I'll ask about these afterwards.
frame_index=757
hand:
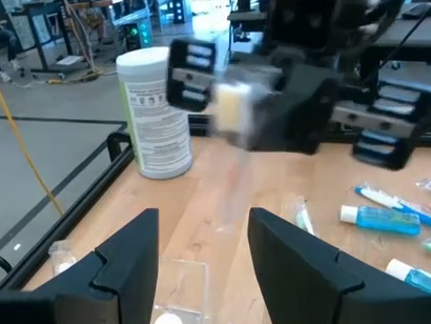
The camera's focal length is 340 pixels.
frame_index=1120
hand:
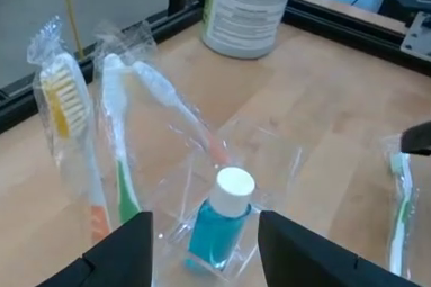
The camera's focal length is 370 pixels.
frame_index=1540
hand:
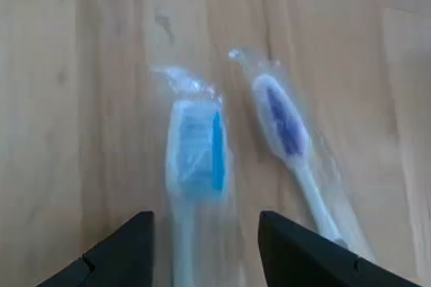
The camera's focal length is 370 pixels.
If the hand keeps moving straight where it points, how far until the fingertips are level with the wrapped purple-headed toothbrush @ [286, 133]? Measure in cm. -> Approximately 2.8 centimetres.
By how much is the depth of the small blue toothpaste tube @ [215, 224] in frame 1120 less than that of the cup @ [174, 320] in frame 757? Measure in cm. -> 4.5 centimetres.
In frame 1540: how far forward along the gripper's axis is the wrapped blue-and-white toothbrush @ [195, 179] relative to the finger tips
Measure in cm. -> Approximately 0.9 centimetres.
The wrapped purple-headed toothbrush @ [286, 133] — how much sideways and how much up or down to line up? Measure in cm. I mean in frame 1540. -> Right: 3.1 centimetres / up: 2.0 centimetres.
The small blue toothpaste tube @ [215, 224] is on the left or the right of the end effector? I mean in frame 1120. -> Right.
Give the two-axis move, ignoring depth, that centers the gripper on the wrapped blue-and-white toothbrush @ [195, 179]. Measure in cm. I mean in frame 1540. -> Left: 0.2 centimetres / up: 1.1 centimetres.
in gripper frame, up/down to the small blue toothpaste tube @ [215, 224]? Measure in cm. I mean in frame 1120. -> Down: 5.8 centimetres.
